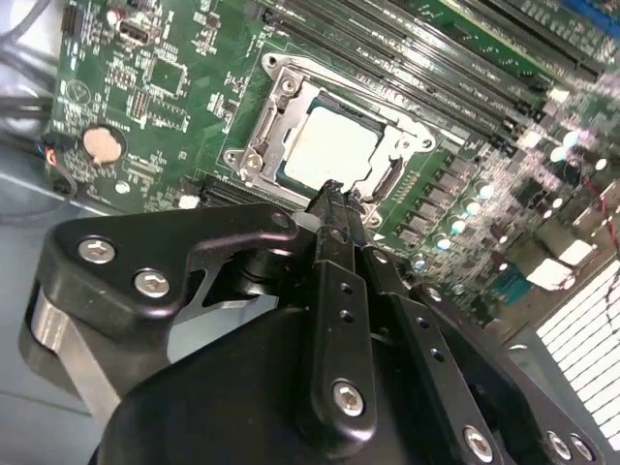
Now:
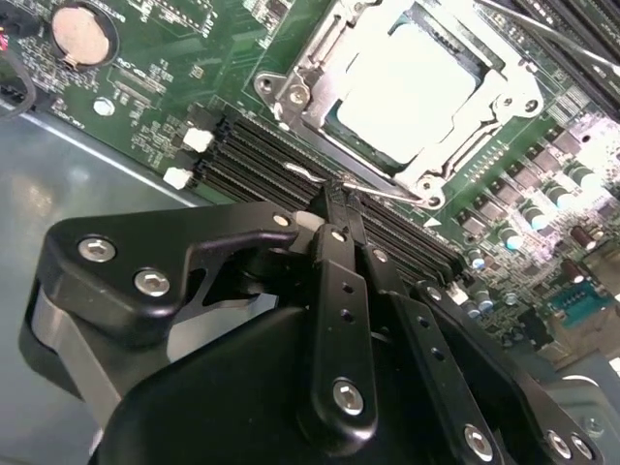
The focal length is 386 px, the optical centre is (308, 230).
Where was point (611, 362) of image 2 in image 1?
[538, 331]
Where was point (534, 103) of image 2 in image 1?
[428, 141]
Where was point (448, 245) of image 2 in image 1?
[394, 253]
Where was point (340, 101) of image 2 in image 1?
[284, 161]
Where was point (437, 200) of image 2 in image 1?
[376, 219]
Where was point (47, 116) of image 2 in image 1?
[85, 199]
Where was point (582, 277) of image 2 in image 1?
[507, 264]
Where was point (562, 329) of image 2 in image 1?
[505, 309]
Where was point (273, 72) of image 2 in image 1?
[235, 148]
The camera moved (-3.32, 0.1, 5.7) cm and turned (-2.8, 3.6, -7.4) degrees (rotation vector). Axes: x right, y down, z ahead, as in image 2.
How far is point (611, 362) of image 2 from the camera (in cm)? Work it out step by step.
Same point in image 1: (538, 331)
Lens distortion: small
Corrected for the turn = (538, 331) rotated by (2.8, -3.6, 7.4) degrees = (491, 334)
Disparity in x = 491 - 611 = -120 px
Pixels from centre = 491 - 308 = 183 px
Depth = (focal length * move right - pixels from centre * move ahead) / disparity = (386 * (-3.32) - 183 * 5.7) / (-120) = (-1281.52 - 1043.1) / (-120) = -2324.62 / (-120) = 19.4 cm
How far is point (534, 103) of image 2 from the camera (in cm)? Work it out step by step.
Same point in image 1: (428, 141)
Lens distortion: small
Corrected for the turn = (428, 141) rotated by (2.8, -3.6, 7.4) degrees = (415, 137)
Disparity in x = 415 - 534 = -119 px
Pixels from centre = 415 - 308 = 107 px
Depth = (focal length * move right - pixels from centre * move ahead) / disparity = (386 * (-3.32) - 107 * 5.7) / (-119) = (-1281.52 - 609.9) / (-119) = -1891.42 / (-119) = 15.9 cm
